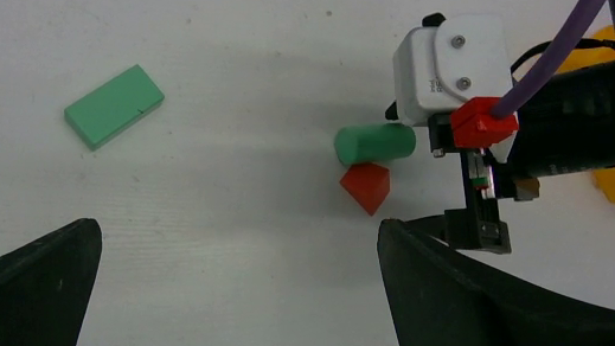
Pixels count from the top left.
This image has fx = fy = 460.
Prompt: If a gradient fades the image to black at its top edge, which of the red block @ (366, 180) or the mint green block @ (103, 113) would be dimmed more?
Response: the mint green block

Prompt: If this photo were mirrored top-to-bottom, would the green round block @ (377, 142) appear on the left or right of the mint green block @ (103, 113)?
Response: right

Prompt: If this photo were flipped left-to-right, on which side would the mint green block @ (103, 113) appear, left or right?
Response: right

